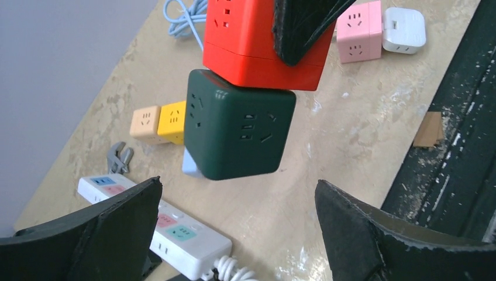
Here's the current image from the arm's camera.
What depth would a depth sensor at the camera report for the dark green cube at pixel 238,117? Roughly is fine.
Approximately 139 mm
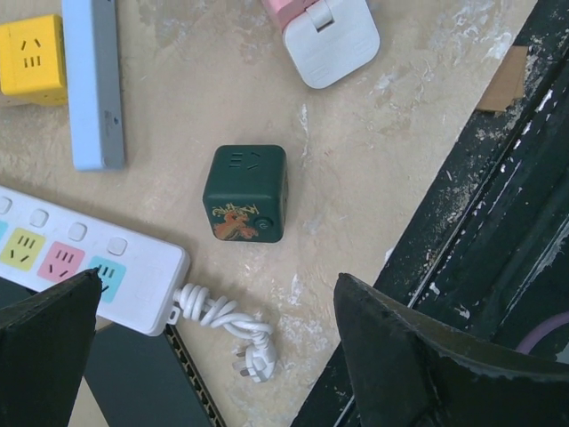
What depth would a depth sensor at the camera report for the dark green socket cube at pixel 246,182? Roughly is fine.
Approximately 273 mm
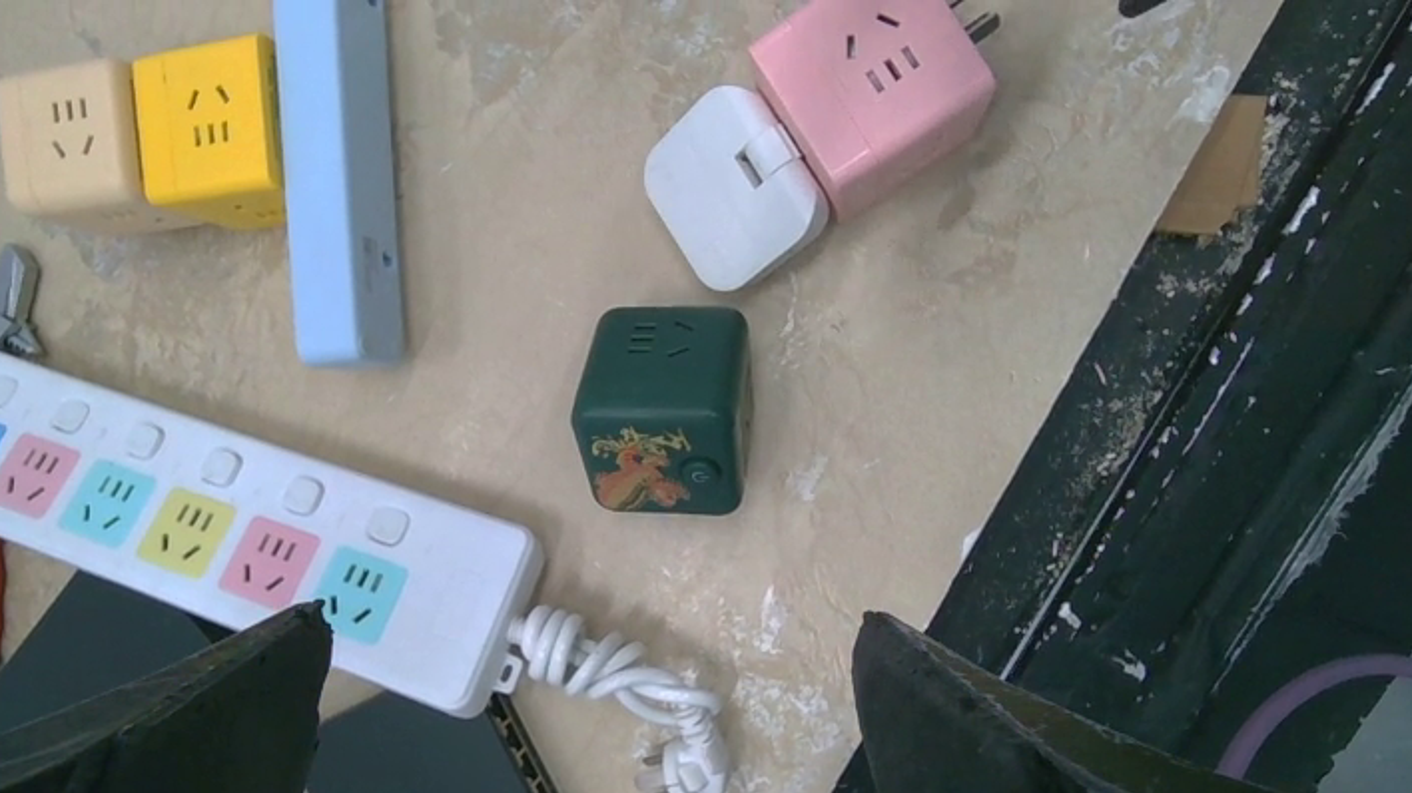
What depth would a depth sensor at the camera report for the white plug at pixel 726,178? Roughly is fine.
Approximately 317 mm
